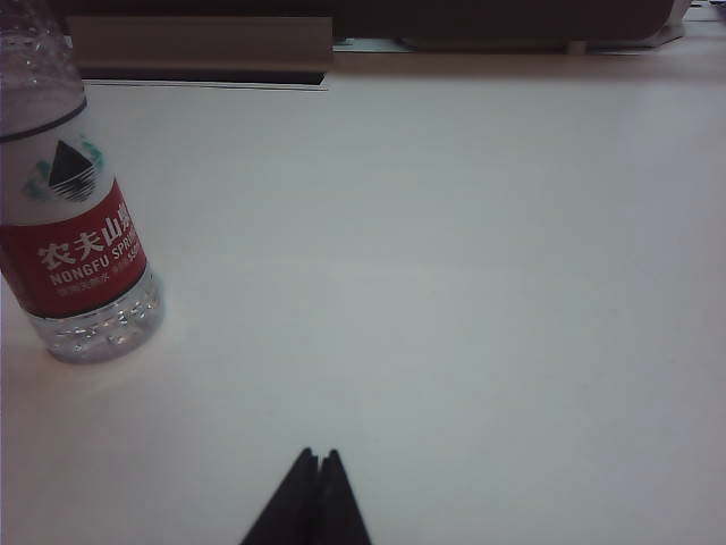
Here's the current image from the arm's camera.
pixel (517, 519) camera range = 0.205 metres
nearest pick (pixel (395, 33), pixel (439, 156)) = pixel (439, 156)
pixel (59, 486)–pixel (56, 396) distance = 0.054 metres
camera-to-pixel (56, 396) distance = 0.259 metres
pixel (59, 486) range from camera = 0.221 metres
